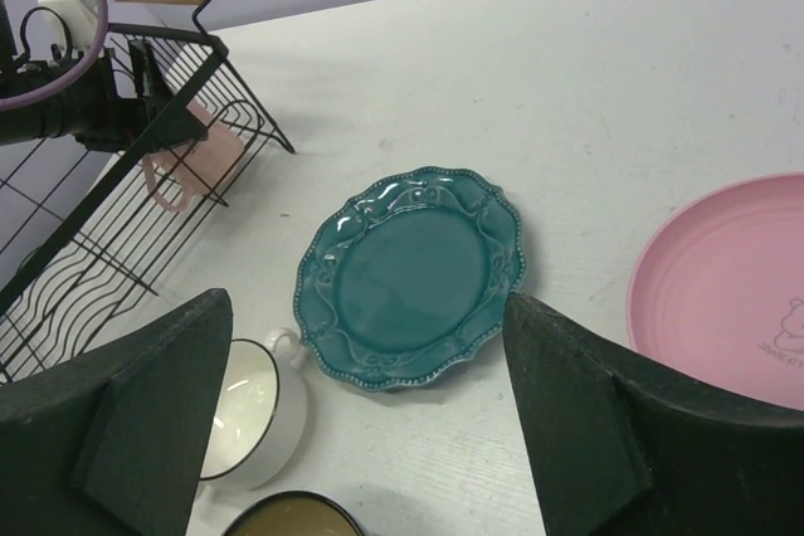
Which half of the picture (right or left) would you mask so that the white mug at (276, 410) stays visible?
right
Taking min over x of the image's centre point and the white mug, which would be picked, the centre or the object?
the object
